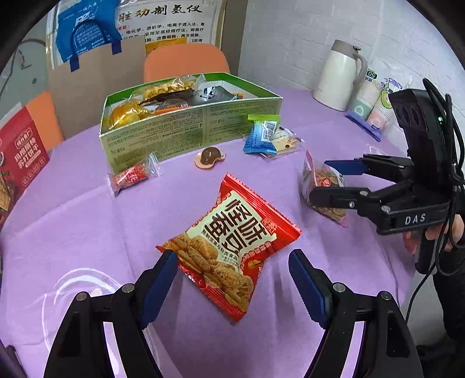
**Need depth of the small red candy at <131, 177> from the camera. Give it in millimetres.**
186 mm

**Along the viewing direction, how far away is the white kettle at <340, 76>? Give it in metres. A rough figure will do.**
0.38 m

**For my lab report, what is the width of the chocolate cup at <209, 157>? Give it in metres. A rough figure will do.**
0.04 m

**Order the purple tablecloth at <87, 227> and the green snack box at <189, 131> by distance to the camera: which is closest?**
the purple tablecloth

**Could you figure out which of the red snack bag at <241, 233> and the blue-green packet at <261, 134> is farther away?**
the blue-green packet

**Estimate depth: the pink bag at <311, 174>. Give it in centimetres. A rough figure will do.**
17 cm

